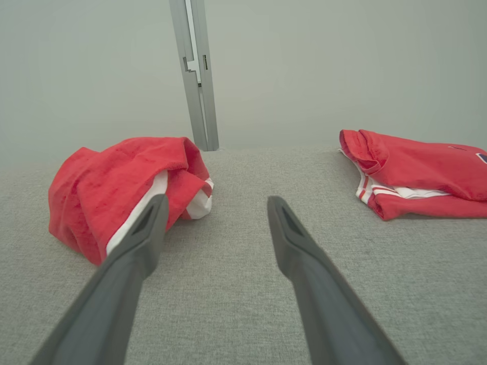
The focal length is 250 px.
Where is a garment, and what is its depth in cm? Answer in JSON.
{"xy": [108, 181], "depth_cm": 21.9}
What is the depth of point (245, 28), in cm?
60.5
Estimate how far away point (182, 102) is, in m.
0.722
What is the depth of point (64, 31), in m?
0.664
